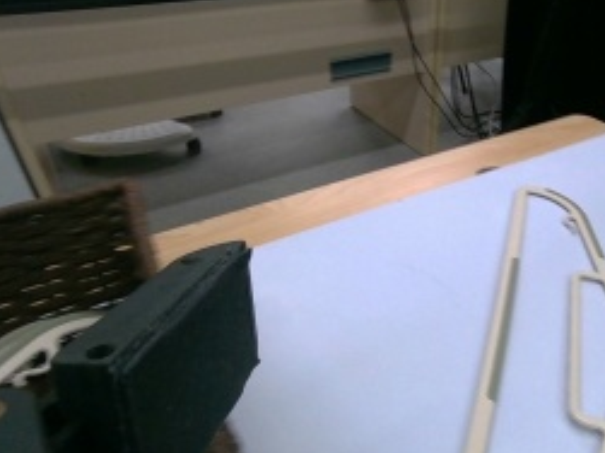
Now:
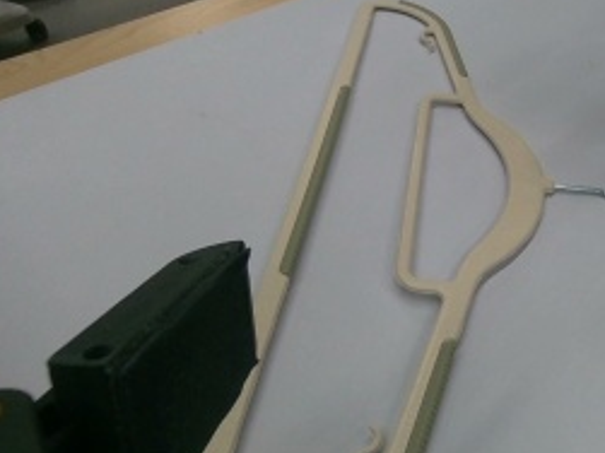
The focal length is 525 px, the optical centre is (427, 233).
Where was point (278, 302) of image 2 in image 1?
[488, 420]
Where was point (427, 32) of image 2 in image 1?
[570, 218]
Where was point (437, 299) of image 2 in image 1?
[600, 433]
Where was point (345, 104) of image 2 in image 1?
[516, 273]
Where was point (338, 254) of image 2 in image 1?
[524, 389]
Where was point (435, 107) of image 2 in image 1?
[582, 281]
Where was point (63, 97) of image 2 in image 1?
[314, 244]
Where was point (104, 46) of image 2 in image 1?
[325, 201]
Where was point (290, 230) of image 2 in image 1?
[490, 367]
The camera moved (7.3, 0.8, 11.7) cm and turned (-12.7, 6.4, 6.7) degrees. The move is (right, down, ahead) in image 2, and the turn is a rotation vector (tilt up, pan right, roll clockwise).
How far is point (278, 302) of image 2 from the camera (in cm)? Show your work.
In image 1: (488, 420)
Lens distortion: small
Without the rotation = (488, 420) rotated by (12.7, -6.4, -6.7) degrees = (441, 291)
Disparity in x = 441 - 278 = 163 px
Pixels from centre = 441 - 427 = 14 px
Depth = (focal length * move right - pixels from centre * move ahead) / disparity = (525 * 7.3 - 14 * 11.7) / 163 = (3832.5 - 163.8) / 163 = 3668.7 / 163 = 22.5 cm
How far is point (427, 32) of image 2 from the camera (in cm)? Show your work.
In image 1: (570, 218)
Lens distortion: small
Without the rotation = (570, 218) rotated by (12.7, -6.4, -6.7) degrees = (503, 87)
Disparity in x = 503 - 427 = 76 px
Pixels from centre = 503 - 427 = 76 px
Depth = (focal length * move right - pixels from centre * move ahead) / disparity = (525 * 7.3 - 76 * 11.7) / 76 = (3832.5 - 889.2) / 76 = 2943.3 / 76 = 38.7 cm
